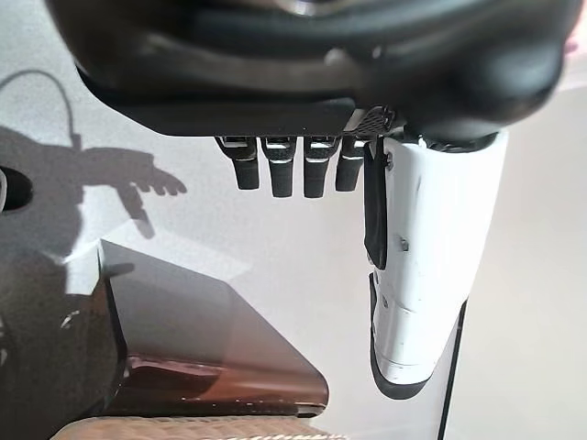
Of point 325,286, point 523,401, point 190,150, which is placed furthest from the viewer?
point 523,401

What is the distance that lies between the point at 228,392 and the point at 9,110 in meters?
0.522

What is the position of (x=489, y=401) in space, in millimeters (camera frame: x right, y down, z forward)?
(860, 855, 1357)

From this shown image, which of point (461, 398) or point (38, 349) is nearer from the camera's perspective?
point (38, 349)

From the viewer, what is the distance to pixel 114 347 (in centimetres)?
25.9

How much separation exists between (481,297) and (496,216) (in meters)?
0.455

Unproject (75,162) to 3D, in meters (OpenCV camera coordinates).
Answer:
(-0.383, -0.089, 0.500)

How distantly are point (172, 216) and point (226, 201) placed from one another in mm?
124

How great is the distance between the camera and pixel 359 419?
104.9 centimetres

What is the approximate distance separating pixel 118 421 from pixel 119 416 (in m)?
0.014

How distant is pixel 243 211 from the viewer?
72.0cm

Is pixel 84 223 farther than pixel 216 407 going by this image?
Yes

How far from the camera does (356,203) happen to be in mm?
1015

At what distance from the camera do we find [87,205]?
20.18 inches

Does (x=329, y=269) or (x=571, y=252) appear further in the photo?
(x=571, y=252)

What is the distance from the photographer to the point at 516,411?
127.5 cm

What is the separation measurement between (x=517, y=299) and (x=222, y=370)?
162.2 cm

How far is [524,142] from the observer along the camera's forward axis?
168.1 centimetres

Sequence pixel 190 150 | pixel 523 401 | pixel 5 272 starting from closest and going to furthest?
pixel 5 272 < pixel 190 150 < pixel 523 401

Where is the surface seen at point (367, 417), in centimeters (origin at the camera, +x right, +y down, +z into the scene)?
(23.8, 73.8, 108.0)

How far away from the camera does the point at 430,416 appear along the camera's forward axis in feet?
4.668

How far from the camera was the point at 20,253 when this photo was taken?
456 mm

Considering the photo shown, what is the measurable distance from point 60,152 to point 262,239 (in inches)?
17.17
